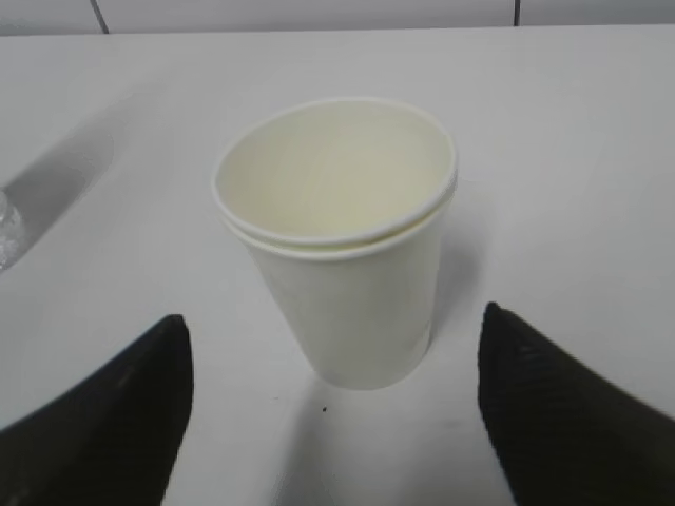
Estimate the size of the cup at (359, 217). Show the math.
Real span: about 9.4 cm
Edge pixels: (292, 108), (429, 330)
Span in pixels = sqrt((429 - 292)^2 + (330 - 108)^2) = 261 px
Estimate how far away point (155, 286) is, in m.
0.253
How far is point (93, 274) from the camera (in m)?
0.266
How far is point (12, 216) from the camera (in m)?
0.283
